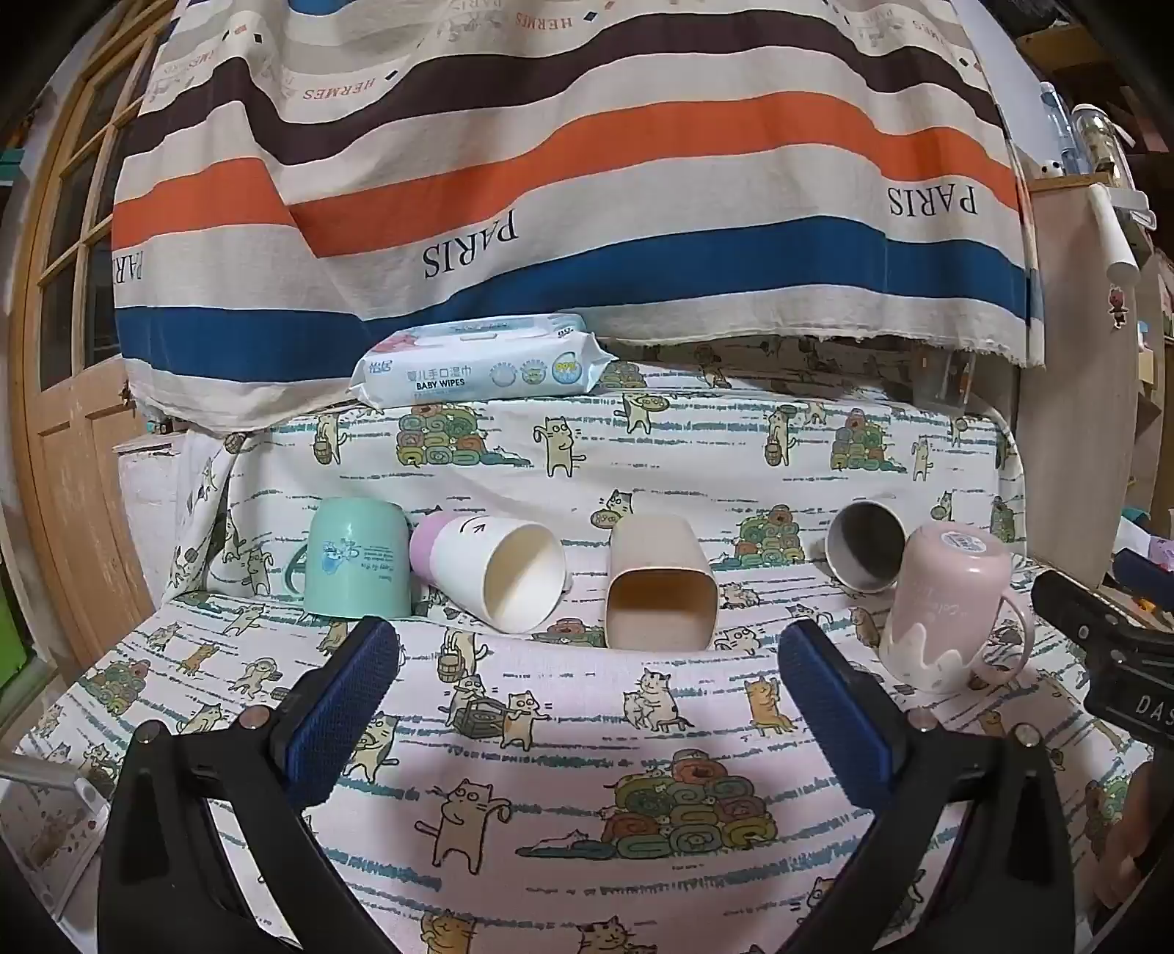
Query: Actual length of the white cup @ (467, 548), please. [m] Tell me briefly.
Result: 0.122m end to end.
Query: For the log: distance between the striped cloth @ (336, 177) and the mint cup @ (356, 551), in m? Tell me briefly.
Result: 0.333m or so.
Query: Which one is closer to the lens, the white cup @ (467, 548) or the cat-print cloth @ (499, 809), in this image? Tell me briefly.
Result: The cat-print cloth, by the look of it.
